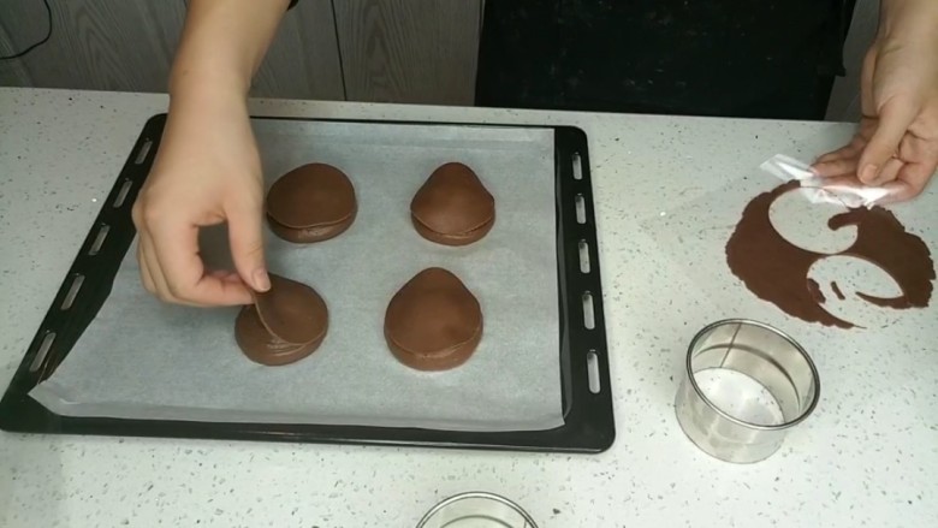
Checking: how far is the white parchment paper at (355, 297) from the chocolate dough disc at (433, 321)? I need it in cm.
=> roughly 7.8 centimeters
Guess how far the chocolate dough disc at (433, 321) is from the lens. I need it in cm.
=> Around 79.4 centimeters.
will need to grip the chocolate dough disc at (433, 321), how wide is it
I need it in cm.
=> Just about 7.3 centimeters.
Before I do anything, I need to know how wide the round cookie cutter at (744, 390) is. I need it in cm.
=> Around 8.9 centimeters across.
